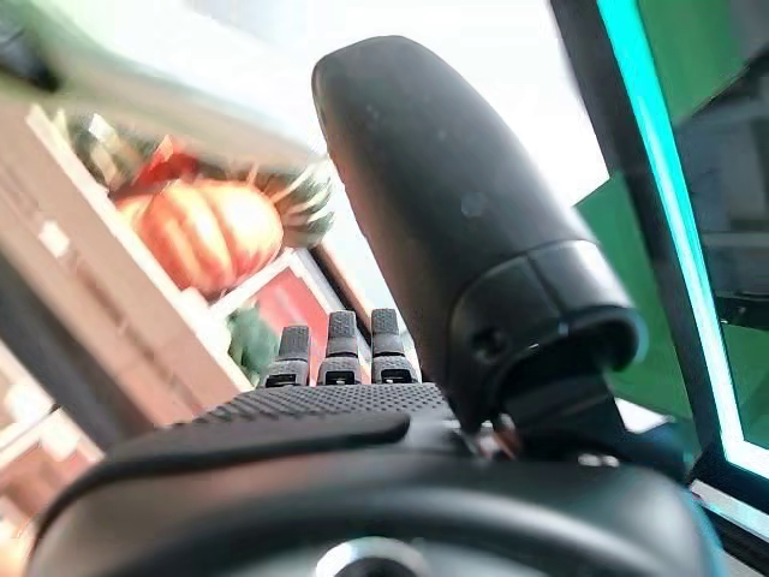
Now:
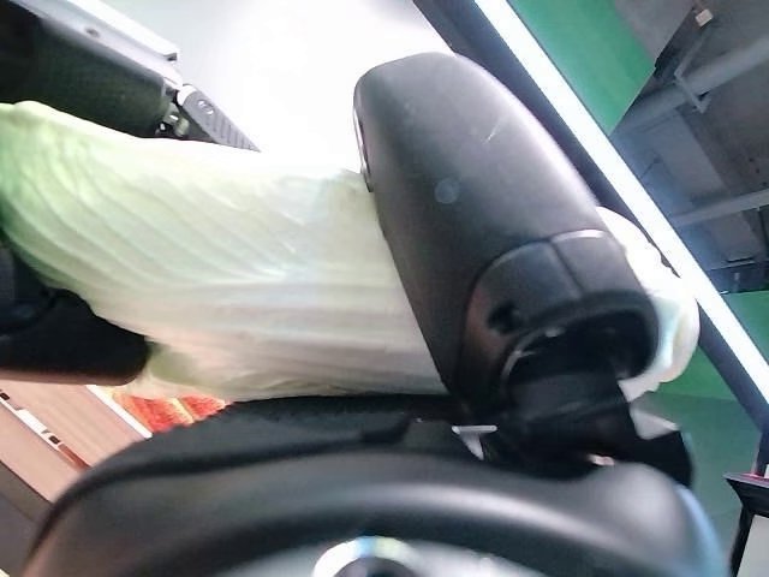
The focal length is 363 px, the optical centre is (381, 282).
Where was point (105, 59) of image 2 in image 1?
out of view
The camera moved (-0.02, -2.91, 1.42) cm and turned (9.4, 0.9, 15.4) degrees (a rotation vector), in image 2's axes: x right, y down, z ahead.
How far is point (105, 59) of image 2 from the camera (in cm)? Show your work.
Same point in image 1: out of view, so can't triangulate
Depth by eye ≈ 13.3 cm
